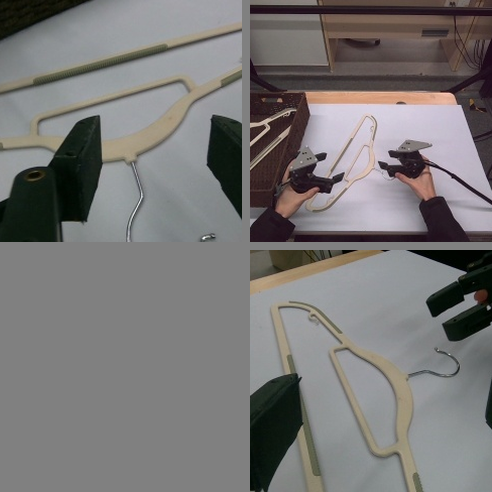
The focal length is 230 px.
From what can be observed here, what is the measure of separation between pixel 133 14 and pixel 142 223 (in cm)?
27.4

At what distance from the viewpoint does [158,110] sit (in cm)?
20.3

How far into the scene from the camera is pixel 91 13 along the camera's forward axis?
1.108 feet

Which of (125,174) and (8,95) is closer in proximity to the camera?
(125,174)

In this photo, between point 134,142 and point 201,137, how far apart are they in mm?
53

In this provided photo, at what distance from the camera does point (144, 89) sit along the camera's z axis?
221 mm

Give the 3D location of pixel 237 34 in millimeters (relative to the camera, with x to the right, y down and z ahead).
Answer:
(134, -100, 256)

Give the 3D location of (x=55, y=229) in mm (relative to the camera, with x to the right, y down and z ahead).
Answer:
(-14, 24, 52)

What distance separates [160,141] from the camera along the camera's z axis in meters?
0.182

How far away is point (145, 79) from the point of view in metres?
0.230

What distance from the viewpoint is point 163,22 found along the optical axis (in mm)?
293

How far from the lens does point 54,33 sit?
31.3 centimetres

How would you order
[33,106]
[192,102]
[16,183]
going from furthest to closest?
[33,106]
[192,102]
[16,183]

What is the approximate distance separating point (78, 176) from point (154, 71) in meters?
0.184

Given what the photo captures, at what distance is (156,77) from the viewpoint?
0.757 feet

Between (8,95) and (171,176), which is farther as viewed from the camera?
(8,95)

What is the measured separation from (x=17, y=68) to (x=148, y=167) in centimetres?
19.8

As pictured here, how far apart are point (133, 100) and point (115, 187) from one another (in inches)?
3.34

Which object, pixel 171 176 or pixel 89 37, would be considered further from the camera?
pixel 89 37

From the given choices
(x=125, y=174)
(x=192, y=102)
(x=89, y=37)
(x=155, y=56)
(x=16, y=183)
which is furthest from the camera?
(x=89, y=37)

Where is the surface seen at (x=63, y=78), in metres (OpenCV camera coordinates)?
(-0.061, -0.045, 0.250)

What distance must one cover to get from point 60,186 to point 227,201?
0.119 m

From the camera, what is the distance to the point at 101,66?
25.1 centimetres
